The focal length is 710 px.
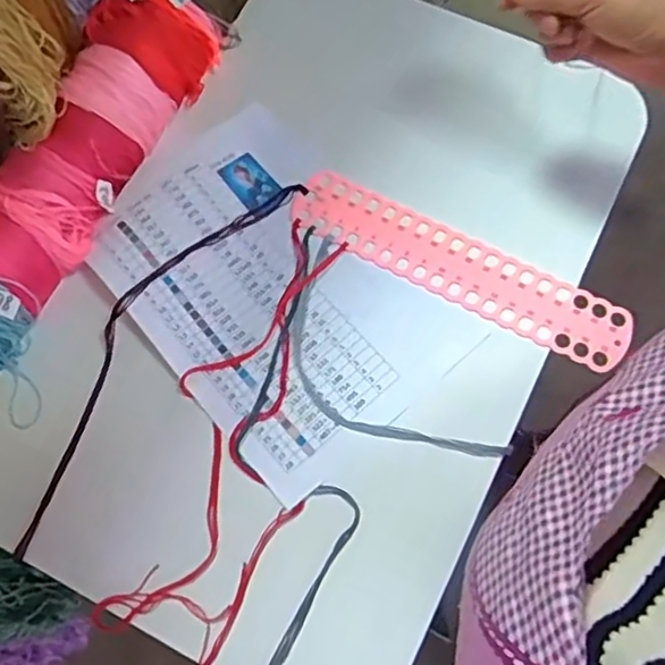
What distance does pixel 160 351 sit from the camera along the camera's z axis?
55.6 cm

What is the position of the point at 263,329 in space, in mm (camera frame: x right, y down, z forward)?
(-56, -2, 573)

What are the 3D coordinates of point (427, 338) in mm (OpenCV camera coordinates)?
(76, 5, 566)

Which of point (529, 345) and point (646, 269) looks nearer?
point (529, 345)

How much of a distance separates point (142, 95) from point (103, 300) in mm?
172

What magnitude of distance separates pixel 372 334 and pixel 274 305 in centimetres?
8.4

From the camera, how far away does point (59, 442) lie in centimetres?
54.3

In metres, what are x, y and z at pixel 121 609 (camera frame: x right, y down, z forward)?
(-0.151, 0.199, 0.508)

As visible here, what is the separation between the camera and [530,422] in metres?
0.56

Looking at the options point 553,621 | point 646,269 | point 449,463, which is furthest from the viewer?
point 646,269

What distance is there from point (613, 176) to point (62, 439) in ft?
1.59

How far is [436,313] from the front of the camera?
0.57m

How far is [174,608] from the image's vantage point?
50.8 cm

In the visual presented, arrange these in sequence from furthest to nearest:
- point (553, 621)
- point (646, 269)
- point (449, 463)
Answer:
point (646, 269), point (449, 463), point (553, 621)

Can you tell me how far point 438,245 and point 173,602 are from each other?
343 millimetres

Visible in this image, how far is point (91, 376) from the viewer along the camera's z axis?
22.11 inches

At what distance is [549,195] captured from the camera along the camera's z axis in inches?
23.51

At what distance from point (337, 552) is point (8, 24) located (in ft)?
1.46

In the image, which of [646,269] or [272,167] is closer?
[272,167]

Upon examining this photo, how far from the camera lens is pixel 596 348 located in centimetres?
55.5

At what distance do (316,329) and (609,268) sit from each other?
110.4cm

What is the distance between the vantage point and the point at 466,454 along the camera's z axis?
21.09 inches

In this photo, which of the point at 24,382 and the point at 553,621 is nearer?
the point at 553,621
